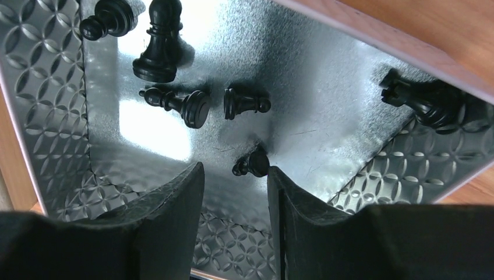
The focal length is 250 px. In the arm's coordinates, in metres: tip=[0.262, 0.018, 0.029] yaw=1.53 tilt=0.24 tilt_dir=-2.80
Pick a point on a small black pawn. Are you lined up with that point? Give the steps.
Small black pawn: pixel (251, 163)
Spot straight below the gripper: (237, 154)
Gap right in the picture ≈ 0.010 m
Gap up in the picture ≈ 0.000 m
Picture right, in the arm's axes = (cos(yaw), sin(yaw)) = (cos(1.53), sin(1.53)) = (0.041, 0.999)
Picture up, in the arm's axes = (-sin(yaw), cos(yaw)) = (-0.999, 0.041)
Move = gap right * picture right + gap up * picture up = 0.010 * (0.041, 0.999) + 0.000 * (-0.999, 0.041) = (0.000, 0.010) m
New position = tip + move = (0.262, 0.018) + (0.000, 0.010) = (0.262, 0.028) m
Length of the move = sqrt(0.000^2 + 0.010^2) = 0.010 m
Lined up (within 0.02 m)? 0.010 < 0.02, so yes
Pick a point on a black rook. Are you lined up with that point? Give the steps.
Black rook: pixel (425, 102)
Spot straight below the gripper: (237, 154)
Gap right in the picture ≈ 0.086 m
Gap up in the picture ≈ 0.051 m
Picture right, in the arm's axes = (cos(yaw), sin(yaw)) = (cos(1.53), sin(1.53)) = (0.041, 0.999)
Picture up, in the arm's axes = (-sin(yaw), cos(yaw)) = (-0.999, 0.041)
Move = gap right * picture right + gap up * picture up = 0.086 * (0.041, 0.999) + 0.051 * (-0.999, 0.041) = (-0.047, 0.088) m
New position = tip + move = (0.262, 0.018) + (-0.047, 0.088) = (0.215, 0.106) m
Length of the move = sqrt((-0.047)^2 + 0.088^2) = 0.100 m
Lined up (within 0.02 m)? 0.100 >= 0.02, so no
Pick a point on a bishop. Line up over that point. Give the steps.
Bishop: pixel (178, 103)
Spot straight below the gripper: (237, 154)
Gap right in the picture ≈ -0.028 m
Gap up in the picture ≈ 0.041 m
Picture right, in the arm's axes = (cos(yaw), sin(yaw)) = (cos(1.53), sin(1.53)) = (0.041, 0.999)
Picture up, in the arm's axes = (-sin(yaw), cos(yaw)) = (-0.999, 0.041)
Move = gap right * picture right + gap up * picture up = -0.028 * (0.041, 0.999) + 0.041 * (-0.999, 0.041) = (-0.042, -0.026) m
New position = tip + move = (0.262, 0.018) + (-0.042, -0.026) = (0.220, -0.008) m
Length of the move = sqrt((-0.042)^2 + (-0.026)^2) = 0.049 m
Lined up already (within 0.02 m)? 0.049 >= 0.02, so no
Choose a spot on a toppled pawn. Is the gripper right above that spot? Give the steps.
Toppled pawn: pixel (110, 21)
Spot straight below the gripper: (237, 154)
Gap right in the picture ≈ -0.049 m
Gap up in the picture ≈ 0.081 m
Picture right, in the arm's axes = (cos(yaw), sin(yaw)) = (cos(1.53), sin(1.53)) = (0.041, 0.999)
Picture up, in the arm's axes = (-sin(yaw), cos(yaw)) = (-0.999, 0.041)
Move = gap right * picture right + gap up * picture up = -0.049 * (0.041, 0.999) + 0.081 * (-0.999, 0.041) = (-0.083, -0.046) m
New position = tip + move = (0.262, 0.018) + (-0.083, -0.046) = (0.179, -0.028) m
Length of the move = sqrt((-0.083)^2 + (-0.046)^2) = 0.095 m
Lined up (within 0.02 m)? 0.095 >= 0.02, so no
